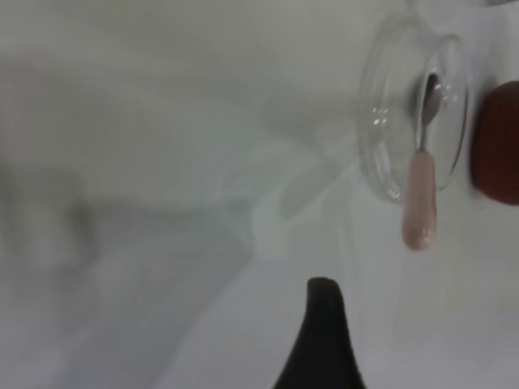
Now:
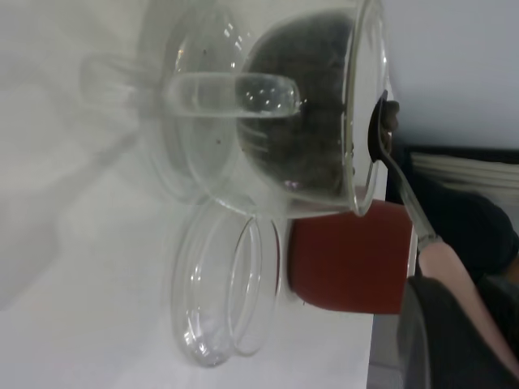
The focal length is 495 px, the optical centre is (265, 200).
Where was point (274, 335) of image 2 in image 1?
[455, 222]
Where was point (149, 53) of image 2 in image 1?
out of view
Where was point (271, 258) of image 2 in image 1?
[458, 133]
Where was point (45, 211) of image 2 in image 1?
out of view
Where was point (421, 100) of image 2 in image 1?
out of view
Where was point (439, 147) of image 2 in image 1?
out of view
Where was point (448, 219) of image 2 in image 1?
out of view
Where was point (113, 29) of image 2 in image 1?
out of view
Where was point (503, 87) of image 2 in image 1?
out of view
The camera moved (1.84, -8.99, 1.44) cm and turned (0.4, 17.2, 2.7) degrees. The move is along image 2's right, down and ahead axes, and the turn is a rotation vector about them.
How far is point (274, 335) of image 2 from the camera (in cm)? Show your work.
Match in image 1: (455, 222)
Lens distortion: small
Corrected for the turn = (455, 222) rotated by (-0.4, -17.2, -2.7) degrees = (299, 219)
Parallax in y = 219 − 335 = -116 px
Pixels from centre = 219 − 200 = 19 px
Depth = (focal length × move down − pixels from centre × move ahead) / parallax = (495 × (-8.99) − 19 × 1.44) / (-116) = (-4450.05 − 27.36) / (-116) = -4477.41 / (-116) = 38.6 cm
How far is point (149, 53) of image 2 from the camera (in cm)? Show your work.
Match in image 1: out of view, so can't triangulate
Depth ≈ 20.1 cm
